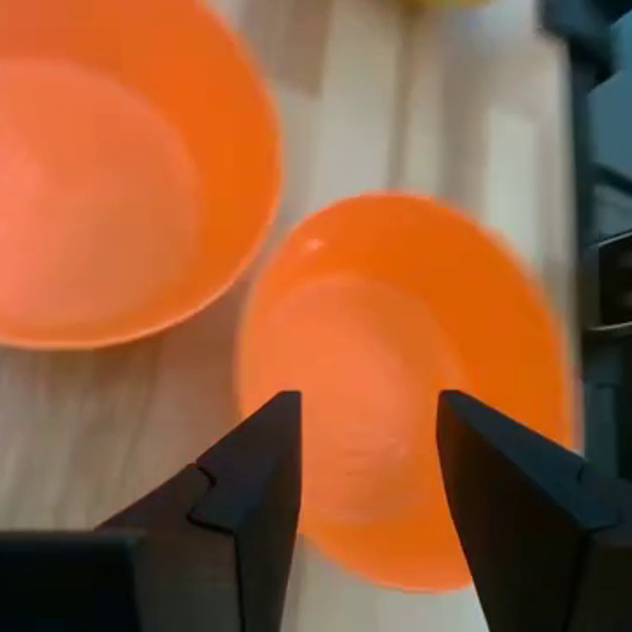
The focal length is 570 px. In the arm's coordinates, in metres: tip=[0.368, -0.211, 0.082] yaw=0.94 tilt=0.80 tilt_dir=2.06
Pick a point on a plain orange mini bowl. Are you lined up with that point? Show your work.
Plain orange mini bowl: pixel (20, 158)
Where the gripper would land if lowered vertically: (243, 464)
Offset right in the image ≈ -0.080 m
Offset up in the image ≈ 0.087 m
Image right, in the arm's axes = (cos(yaw), sin(yaw)) = (cos(0.94), sin(0.94)) = (0.590, 0.808)
Image up, in the arm's axes = (-sin(yaw), cos(yaw)) = (-0.808, 0.590)
Move = offset right × image right + offset up × image up = -0.080 × (0.590, 0.808) + 0.087 × (-0.808, 0.590) = (-0.117, -0.013) m
Target = tip + move = (0.368, -0.211) + (-0.117, -0.013) = (0.251, -0.224) m
Distance to move = √((-0.117)² + (-0.013)²) = 0.118 m
Lined up (within 0.02 m)? 0.118 ≥ 0.02, so no
